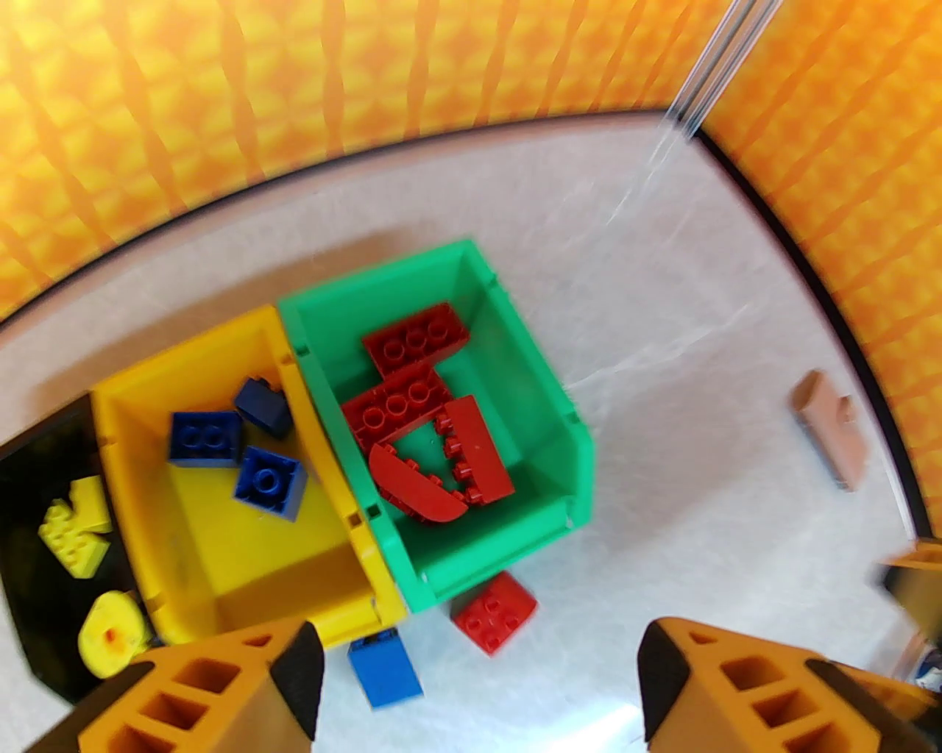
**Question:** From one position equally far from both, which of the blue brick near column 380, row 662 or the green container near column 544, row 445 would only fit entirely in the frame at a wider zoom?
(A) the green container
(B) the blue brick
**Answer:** (A) the green container

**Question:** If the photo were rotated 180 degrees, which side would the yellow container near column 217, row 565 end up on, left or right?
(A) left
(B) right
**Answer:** (B) right

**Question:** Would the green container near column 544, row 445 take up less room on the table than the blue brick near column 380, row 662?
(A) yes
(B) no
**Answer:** (B) no

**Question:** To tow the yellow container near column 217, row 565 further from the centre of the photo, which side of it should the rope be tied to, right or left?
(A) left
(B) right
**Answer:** (A) left

